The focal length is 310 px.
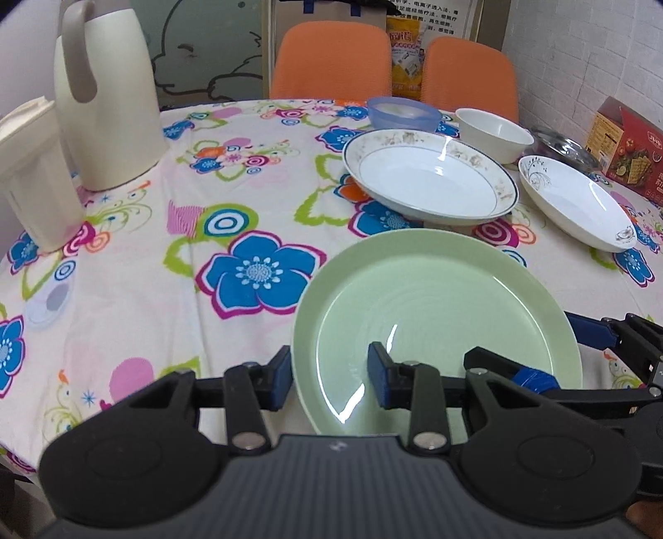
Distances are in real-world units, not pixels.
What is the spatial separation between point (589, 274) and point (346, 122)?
372 mm

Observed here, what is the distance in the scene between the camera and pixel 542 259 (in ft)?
0.793

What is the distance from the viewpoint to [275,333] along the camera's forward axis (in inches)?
7.06

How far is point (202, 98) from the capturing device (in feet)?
4.153

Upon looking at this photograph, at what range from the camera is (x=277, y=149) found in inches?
13.44

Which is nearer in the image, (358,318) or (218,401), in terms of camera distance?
(218,401)

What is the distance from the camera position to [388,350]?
0.542ft

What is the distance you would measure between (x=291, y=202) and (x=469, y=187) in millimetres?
192

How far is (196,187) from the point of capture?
282 mm

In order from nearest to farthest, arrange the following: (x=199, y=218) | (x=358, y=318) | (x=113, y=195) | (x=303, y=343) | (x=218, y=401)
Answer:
(x=218, y=401) → (x=303, y=343) → (x=358, y=318) → (x=199, y=218) → (x=113, y=195)

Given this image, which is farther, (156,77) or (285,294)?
(156,77)

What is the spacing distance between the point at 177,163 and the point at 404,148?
271 millimetres

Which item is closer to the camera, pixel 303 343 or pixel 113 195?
pixel 303 343

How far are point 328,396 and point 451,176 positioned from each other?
0.281 metres

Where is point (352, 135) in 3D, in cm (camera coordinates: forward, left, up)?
(37.9, -1.3, 18.5)

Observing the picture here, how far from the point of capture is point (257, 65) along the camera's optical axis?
1.180 metres

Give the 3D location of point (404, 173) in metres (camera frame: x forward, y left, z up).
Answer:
(0.313, -0.066, 0.109)

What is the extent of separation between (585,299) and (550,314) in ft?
0.304

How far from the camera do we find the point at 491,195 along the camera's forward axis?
284mm

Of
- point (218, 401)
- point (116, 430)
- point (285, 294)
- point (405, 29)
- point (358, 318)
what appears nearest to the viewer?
point (116, 430)

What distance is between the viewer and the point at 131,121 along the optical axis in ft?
0.843

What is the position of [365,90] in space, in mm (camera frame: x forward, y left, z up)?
(804, -69, 553)

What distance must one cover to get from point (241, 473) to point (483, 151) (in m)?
0.412
